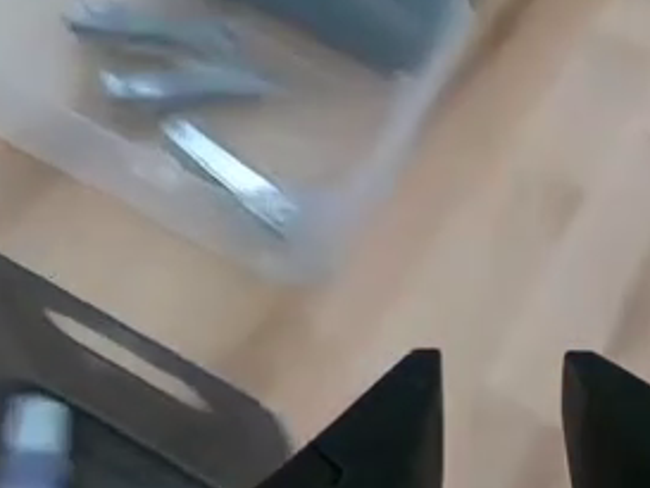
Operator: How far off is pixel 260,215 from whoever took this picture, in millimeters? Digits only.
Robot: 363
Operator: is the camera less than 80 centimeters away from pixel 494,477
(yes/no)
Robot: yes
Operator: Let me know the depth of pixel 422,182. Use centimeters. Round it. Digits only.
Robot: 38
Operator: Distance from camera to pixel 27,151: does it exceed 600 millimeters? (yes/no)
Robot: no
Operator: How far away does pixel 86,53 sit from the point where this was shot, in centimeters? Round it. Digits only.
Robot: 40
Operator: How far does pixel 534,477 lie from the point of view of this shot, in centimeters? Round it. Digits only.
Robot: 31
